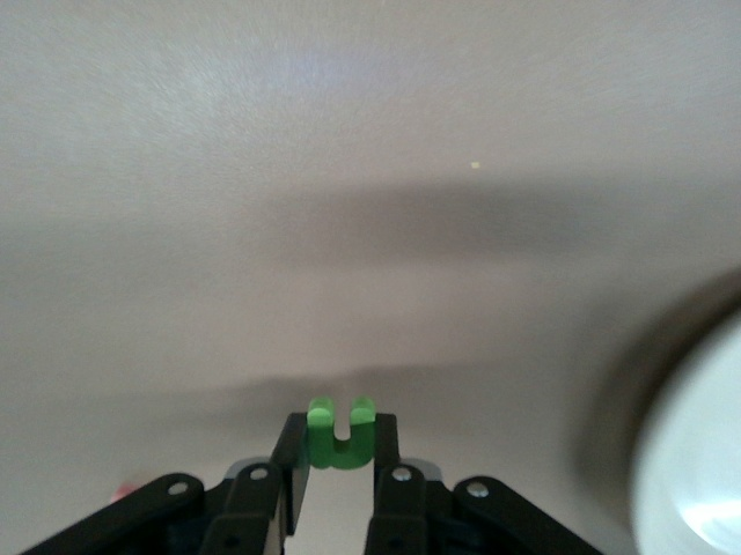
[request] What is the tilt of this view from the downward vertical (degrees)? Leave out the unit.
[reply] 15
